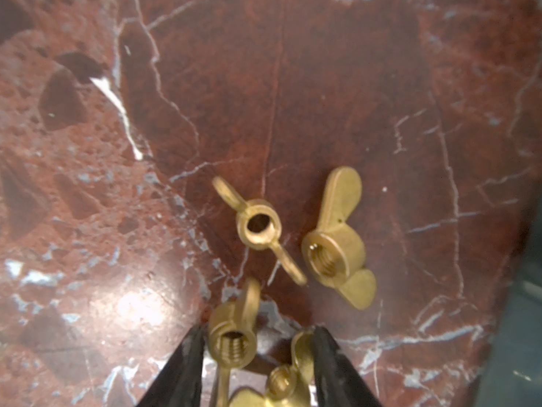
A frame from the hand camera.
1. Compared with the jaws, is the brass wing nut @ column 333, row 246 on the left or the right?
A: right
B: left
A
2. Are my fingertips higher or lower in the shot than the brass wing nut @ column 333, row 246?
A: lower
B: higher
A
